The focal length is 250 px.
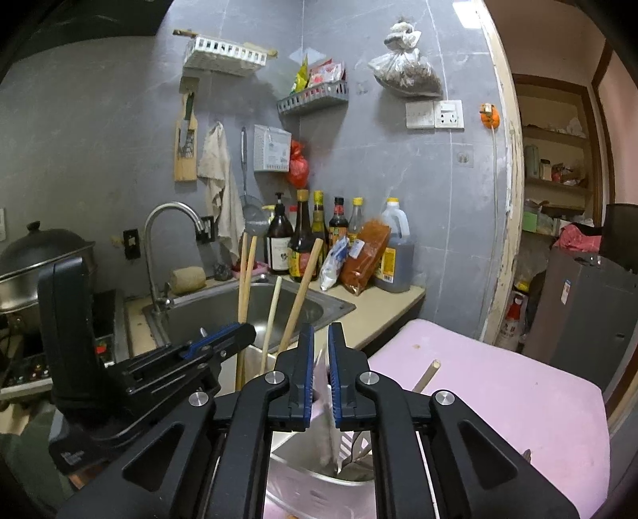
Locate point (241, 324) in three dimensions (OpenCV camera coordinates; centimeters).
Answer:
(-6.0, 4.6, 18.6)

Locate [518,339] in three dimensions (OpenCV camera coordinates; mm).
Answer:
(1317, 476, 1139)

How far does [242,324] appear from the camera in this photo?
0.19m

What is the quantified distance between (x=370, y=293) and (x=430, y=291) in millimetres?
193

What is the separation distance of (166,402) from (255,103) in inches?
35.50

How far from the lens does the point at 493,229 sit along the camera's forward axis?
507mm

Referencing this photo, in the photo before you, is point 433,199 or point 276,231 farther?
point 276,231

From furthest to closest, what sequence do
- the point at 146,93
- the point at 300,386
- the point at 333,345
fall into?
the point at 146,93 → the point at 333,345 → the point at 300,386

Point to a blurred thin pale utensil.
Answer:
(327, 423)

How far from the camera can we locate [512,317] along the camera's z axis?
115.2 cm

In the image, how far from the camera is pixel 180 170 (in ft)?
1.94

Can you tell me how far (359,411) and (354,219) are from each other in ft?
2.44

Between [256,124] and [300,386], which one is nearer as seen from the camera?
[300,386]

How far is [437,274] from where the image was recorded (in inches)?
25.22

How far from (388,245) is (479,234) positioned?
0.26m

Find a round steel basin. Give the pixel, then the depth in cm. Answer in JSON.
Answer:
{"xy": [193, 317], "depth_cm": 59.2}

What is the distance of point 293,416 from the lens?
0.210 feet

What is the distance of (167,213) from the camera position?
0.60m

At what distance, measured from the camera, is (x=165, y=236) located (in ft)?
2.01
